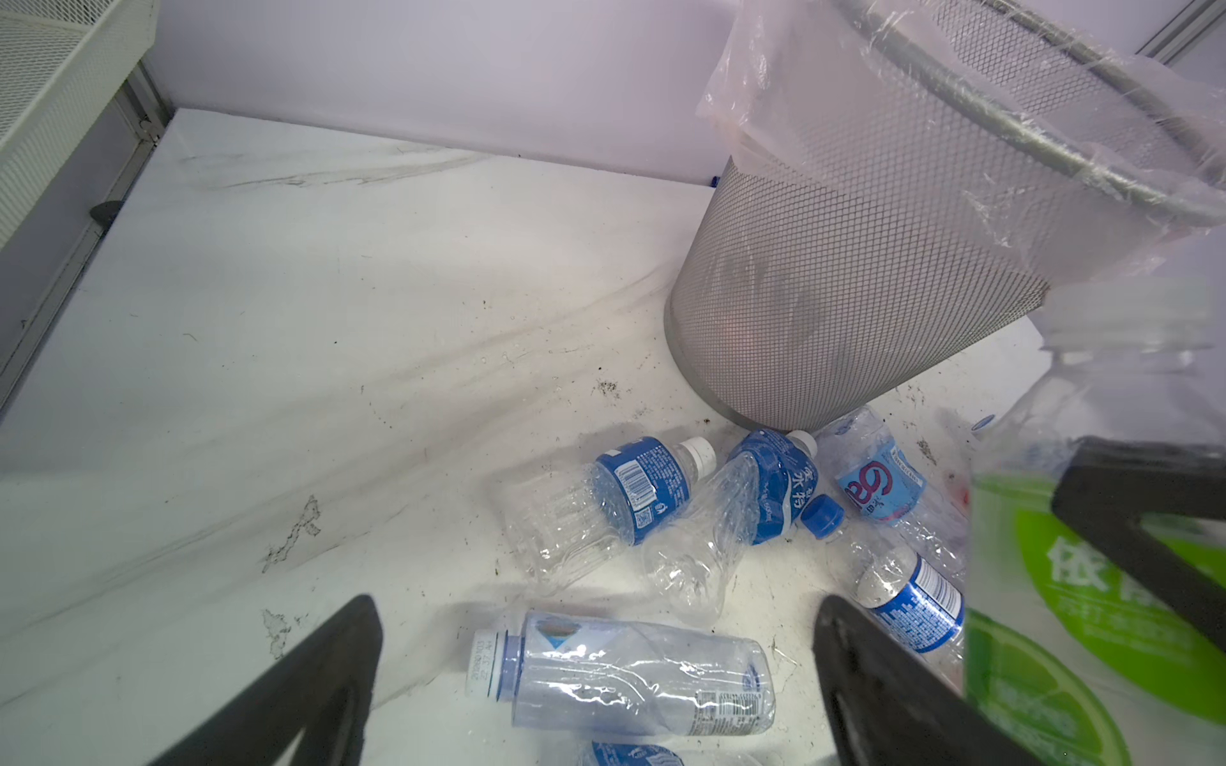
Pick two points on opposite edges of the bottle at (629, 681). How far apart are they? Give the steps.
Actual size: about 18.4 cm
Edge pixels: (469, 664), (774, 697)
Apparent size = sqrt((774 - 469)^2 + (697 - 664)^2) = 307 px
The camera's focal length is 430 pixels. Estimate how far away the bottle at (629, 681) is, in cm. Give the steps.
Depth = focal length * actual size / apparent size = 430 * 18.4 / 307 = 25.8 cm
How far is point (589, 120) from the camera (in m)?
0.55
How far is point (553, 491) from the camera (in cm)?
34.0
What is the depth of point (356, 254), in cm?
40.5
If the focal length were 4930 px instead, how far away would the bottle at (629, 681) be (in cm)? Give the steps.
Depth = focal length * actual size / apparent size = 4930 * 18.4 / 307 = 295.5 cm
